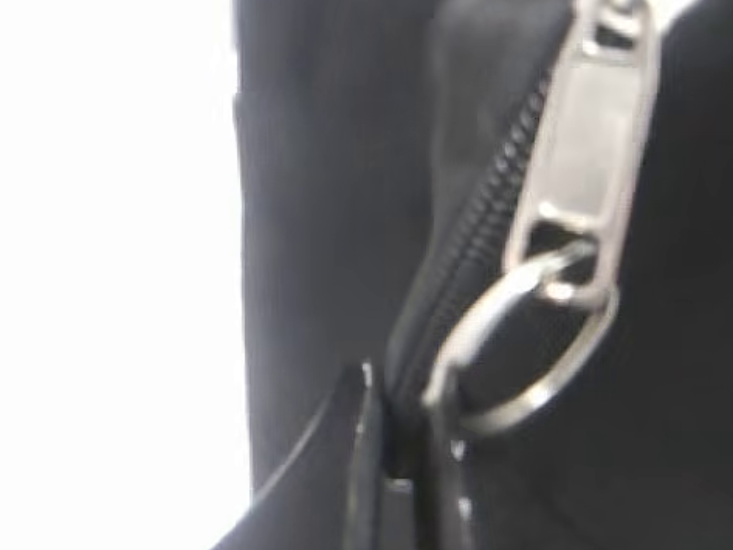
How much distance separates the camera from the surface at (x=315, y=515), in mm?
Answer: ~79 mm
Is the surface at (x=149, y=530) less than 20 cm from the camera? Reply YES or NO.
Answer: NO
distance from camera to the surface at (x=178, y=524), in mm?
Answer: ~281 mm
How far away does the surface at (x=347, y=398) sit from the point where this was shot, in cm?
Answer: ~10.5 cm
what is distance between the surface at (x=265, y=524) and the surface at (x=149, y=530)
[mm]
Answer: ~223 mm
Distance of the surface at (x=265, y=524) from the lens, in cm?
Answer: ~7.7 cm
